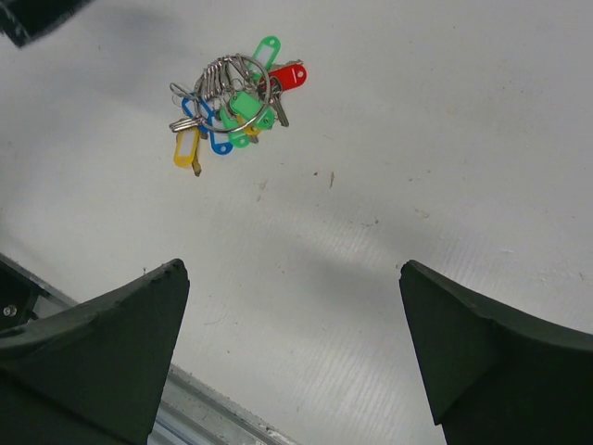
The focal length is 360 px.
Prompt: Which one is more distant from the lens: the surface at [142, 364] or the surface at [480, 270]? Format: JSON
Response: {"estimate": "surface at [480, 270]"}

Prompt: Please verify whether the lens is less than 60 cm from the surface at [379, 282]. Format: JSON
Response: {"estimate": true}

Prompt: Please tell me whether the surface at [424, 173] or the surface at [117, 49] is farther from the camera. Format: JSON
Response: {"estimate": "surface at [117, 49]"}

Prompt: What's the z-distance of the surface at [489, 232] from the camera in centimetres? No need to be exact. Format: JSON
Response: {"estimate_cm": 30}

